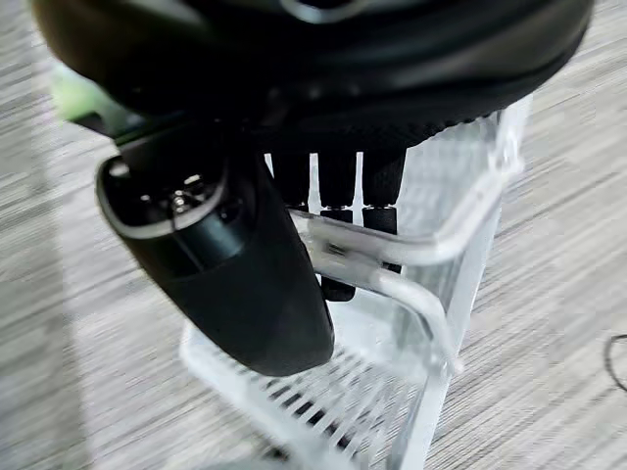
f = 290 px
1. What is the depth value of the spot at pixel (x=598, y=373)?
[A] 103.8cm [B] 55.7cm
B
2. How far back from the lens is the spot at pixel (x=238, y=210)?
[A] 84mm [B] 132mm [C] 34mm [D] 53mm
D
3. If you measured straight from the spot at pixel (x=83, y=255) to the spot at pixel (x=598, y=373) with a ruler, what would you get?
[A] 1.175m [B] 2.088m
A
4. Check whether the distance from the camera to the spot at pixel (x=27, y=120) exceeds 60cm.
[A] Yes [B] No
A
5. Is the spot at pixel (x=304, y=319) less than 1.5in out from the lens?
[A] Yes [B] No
B
